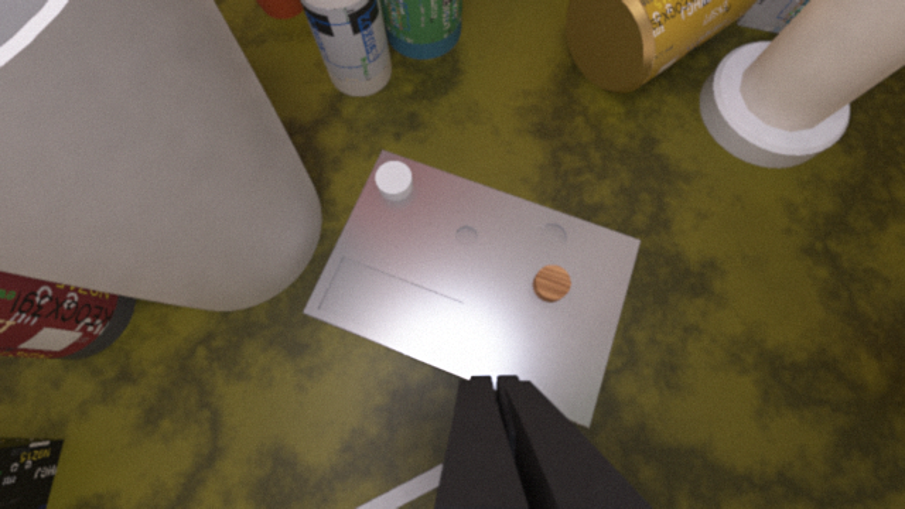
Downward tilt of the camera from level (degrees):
73 degrees
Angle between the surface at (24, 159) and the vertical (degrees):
1 degree
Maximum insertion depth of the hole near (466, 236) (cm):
0.4 centimetres
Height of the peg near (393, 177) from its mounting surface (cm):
1.0 centimetres
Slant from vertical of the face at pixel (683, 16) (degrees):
43 degrees
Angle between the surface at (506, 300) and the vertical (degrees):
90 degrees
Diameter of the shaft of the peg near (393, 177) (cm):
2.3 centimetres
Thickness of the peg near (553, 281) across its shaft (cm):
2.1 centimetres
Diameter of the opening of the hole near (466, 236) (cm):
1.4 centimetres
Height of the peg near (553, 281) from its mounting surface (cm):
1.0 centimetres
